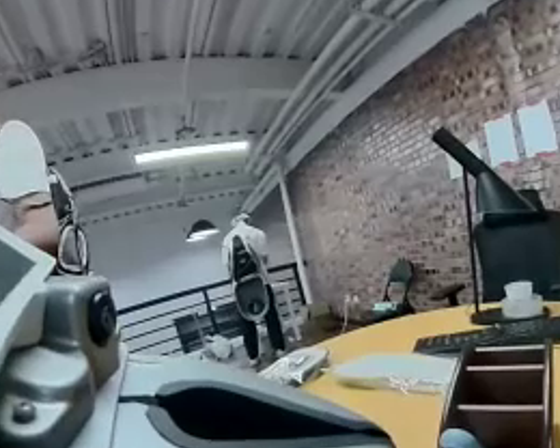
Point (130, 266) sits 17.9 feet from the camera.
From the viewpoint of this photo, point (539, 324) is 1.7 feet away.
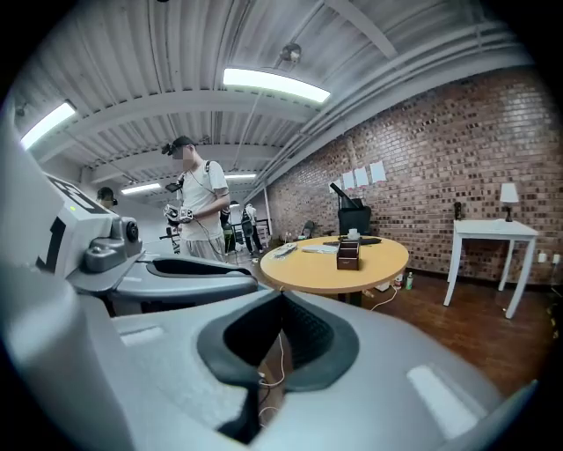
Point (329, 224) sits 9.3 feet from the camera.
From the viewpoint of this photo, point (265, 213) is 17.8 feet away.
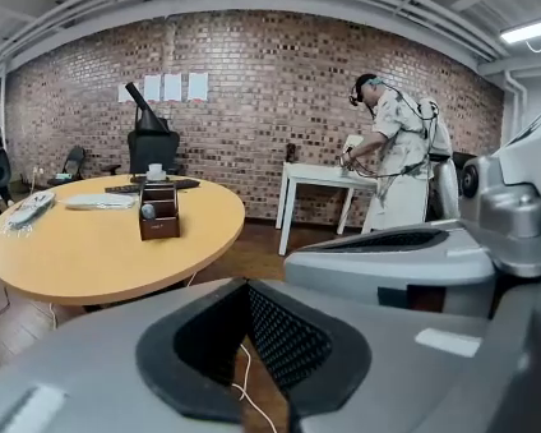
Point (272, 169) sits 6.7 feet from the camera.
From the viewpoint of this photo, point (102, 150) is 6.0 feet away.
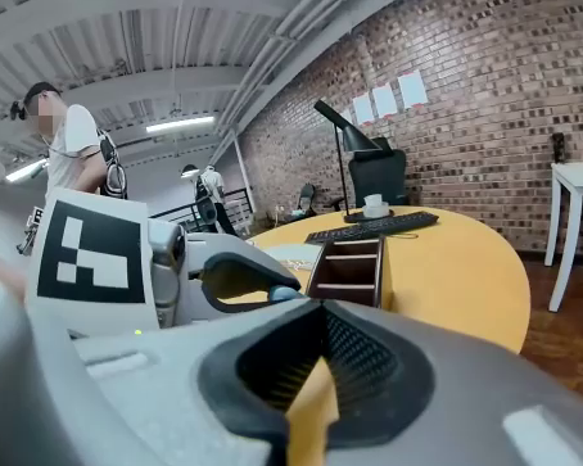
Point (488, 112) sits 2.5 feet from the camera.
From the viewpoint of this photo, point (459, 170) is 3.8 feet away.
